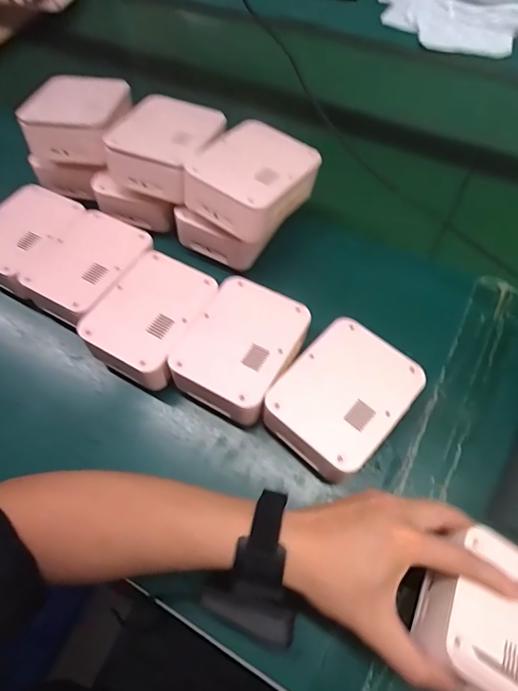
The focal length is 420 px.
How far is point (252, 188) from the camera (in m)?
0.411
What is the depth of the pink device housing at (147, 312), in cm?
43.8
